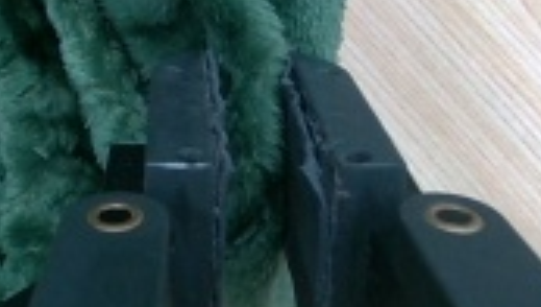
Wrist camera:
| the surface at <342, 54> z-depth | 8 in |
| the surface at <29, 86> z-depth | 6 in |
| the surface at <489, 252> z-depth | 3 in |
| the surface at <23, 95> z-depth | 6 in |
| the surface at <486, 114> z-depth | 8 in |
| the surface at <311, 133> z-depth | 3 in |
